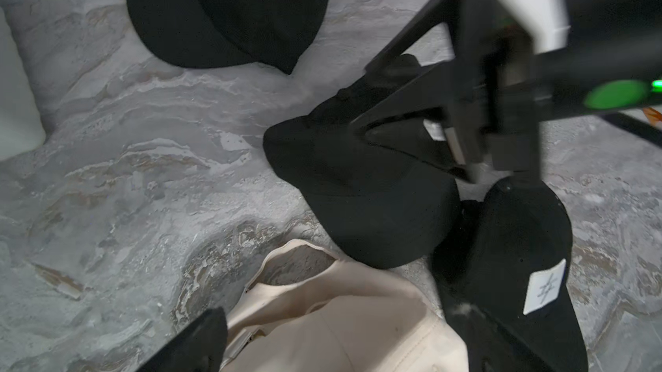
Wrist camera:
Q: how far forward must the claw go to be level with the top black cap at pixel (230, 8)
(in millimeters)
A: Approx. 278 mm
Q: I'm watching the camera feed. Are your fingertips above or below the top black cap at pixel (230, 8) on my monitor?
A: Below
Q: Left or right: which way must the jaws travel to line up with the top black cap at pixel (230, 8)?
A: Left
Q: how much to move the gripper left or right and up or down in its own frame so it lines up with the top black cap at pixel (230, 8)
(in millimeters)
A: Left by 128 mm, then up by 110 mm
